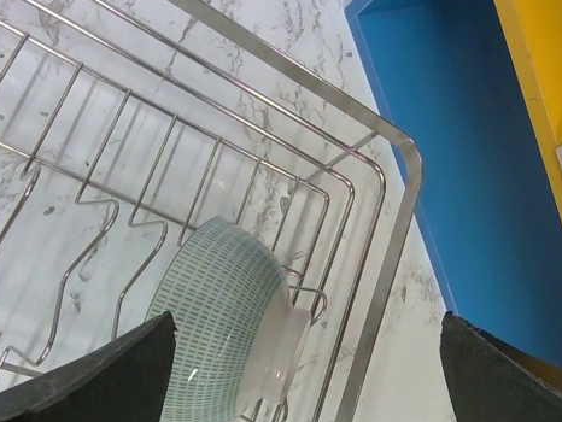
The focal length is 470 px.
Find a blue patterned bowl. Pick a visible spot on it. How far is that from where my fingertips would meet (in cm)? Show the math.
Where the fingertips would meet: pixel (305, 327), depth ≈ 14.9 cm
Blue patterned bowl: pixel (243, 333), depth ≈ 20.2 cm
Forward = object depth − fingertip depth = 20.2 − 14.9 = 5.3 cm
Right of the fingertips ≈ -2.7 cm
Down from the fingertips ≈ 1.0 cm
Distance = √(forward² + right² + down²) = √(5.3² + (-2.7)² + 1.0²) = 6.0 cm
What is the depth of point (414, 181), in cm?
27.1
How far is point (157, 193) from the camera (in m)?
0.311
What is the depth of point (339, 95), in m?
0.252
